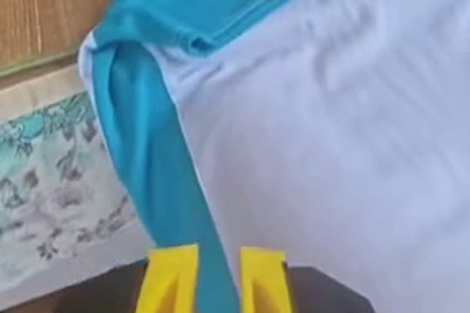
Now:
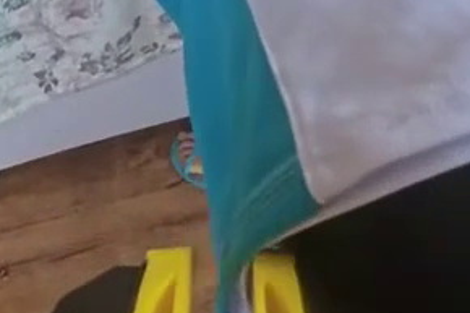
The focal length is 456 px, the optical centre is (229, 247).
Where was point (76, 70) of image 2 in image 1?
[74, 241]
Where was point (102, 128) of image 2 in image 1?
[98, 269]
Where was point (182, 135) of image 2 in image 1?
hidden
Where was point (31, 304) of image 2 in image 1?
out of view
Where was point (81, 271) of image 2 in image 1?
out of view
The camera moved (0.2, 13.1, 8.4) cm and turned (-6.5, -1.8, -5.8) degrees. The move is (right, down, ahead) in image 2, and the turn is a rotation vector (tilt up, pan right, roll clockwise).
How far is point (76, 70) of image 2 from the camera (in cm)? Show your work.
In image 1: (74, 241)
Lens distortion: too large to triangulate
Estimated depth: about 56.3 cm
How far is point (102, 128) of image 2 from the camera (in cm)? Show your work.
In image 1: (98, 269)
Lens distortion: too large to triangulate
Estimated depth: about 77.8 cm
